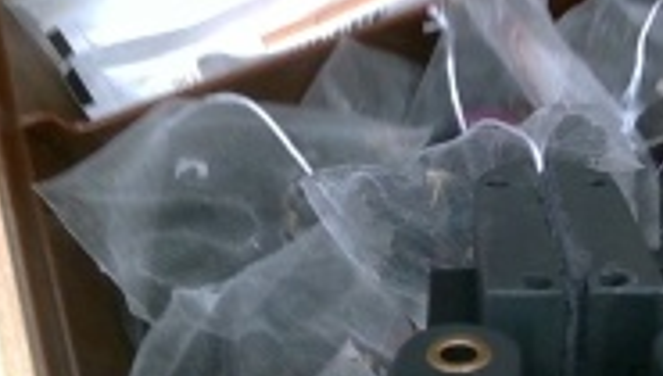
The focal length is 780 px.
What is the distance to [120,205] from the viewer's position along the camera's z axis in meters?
0.127

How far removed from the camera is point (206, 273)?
121mm

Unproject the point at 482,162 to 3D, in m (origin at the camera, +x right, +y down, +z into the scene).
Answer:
(0.021, -0.003, 0.105)

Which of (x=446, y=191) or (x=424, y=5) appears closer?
(x=446, y=191)

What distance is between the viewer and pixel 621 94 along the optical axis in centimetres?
12.5

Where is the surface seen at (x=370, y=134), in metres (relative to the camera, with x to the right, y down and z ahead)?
(0.007, -0.009, 0.132)

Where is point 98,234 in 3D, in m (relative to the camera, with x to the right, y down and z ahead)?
(-0.034, 0.007, 0.124)

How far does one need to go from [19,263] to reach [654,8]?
0.109 metres

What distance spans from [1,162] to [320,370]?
0.057 m

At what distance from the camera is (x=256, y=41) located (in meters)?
0.143

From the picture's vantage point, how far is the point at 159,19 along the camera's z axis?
0.148 meters

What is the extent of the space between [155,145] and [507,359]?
80mm

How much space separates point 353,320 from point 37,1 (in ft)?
0.282

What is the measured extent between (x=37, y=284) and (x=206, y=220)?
0.024 m

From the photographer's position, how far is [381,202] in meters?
0.120

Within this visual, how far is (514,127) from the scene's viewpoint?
0.411 ft

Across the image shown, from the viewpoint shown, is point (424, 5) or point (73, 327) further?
point (424, 5)

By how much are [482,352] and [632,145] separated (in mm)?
68

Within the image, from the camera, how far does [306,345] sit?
114 mm

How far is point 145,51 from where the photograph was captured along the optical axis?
14.7cm

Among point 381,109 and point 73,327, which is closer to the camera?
point 73,327
